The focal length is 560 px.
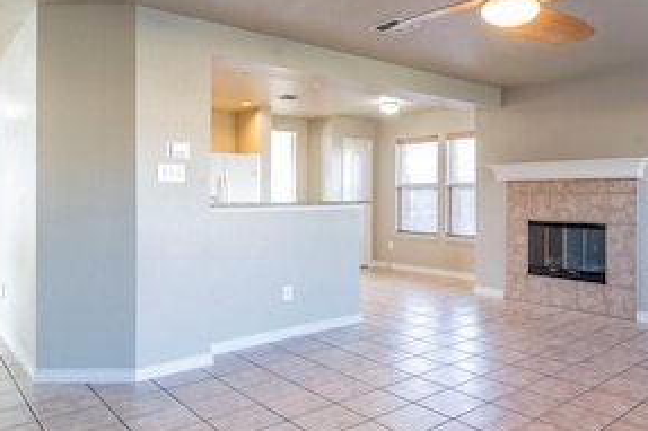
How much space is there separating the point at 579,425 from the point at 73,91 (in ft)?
12.3

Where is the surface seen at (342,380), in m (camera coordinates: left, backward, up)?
(-0.17, -3.82, -1.09)

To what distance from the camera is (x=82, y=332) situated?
4162 millimetres

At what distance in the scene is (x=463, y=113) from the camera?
7.77 m

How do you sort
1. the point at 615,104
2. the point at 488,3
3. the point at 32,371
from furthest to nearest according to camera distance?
the point at 615,104
the point at 32,371
the point at 488,3

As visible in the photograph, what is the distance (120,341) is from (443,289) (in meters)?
4.11

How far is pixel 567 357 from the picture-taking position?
3.97m

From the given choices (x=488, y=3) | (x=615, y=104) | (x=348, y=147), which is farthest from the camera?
(x=348, y=147)

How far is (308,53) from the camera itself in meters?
4.78

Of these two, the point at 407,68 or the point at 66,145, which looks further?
the point at 407,68

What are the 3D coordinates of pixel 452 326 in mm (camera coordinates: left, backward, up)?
(-1241, -5133, -1030)

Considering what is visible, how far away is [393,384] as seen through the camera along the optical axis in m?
3.66

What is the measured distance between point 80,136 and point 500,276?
14.7 ft

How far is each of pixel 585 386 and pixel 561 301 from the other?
2.41 m

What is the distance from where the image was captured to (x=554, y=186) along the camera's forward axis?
5.68 metres

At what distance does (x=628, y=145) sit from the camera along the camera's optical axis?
4.97 metres

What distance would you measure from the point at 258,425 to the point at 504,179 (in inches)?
165

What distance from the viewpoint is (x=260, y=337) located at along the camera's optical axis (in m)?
4.82

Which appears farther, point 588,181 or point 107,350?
point 588,181

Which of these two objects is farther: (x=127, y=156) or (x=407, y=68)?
(x=407, y=68)

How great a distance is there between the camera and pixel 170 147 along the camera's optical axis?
13.7 ft

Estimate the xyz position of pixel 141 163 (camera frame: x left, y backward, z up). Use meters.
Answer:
(1.14, -4.09, 0.36)

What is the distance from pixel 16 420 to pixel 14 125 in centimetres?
238
